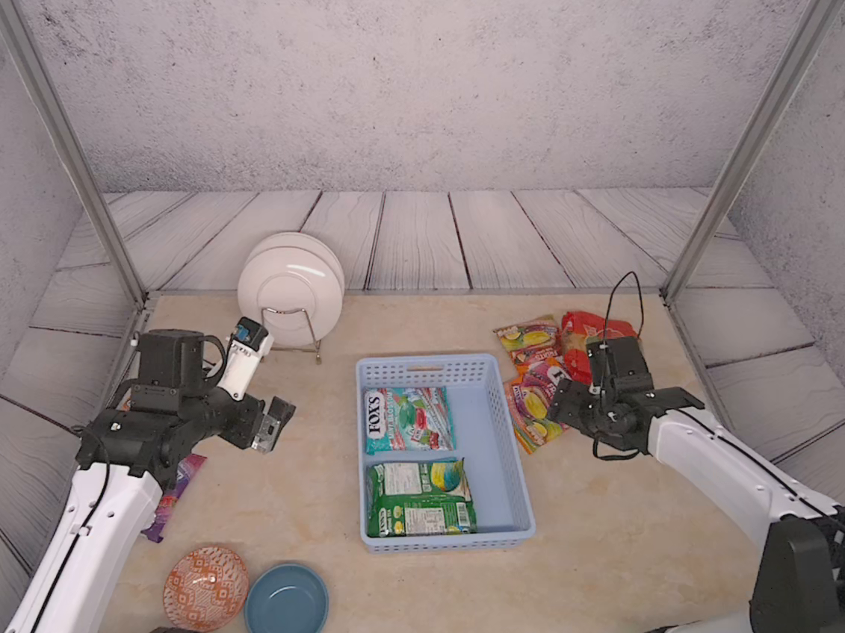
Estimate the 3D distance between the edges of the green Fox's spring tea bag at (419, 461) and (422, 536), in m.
0.117
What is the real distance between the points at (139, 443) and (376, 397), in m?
0.567
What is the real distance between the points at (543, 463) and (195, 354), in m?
0.641
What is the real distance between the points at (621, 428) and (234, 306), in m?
0.714
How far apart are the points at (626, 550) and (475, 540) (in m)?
0.245
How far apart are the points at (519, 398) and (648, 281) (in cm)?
47.5
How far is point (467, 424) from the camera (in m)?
1.015
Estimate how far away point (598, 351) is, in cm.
72.6
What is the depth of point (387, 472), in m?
0.909
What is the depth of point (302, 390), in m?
1.077
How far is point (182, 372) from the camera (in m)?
0.575
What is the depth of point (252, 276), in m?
1.044
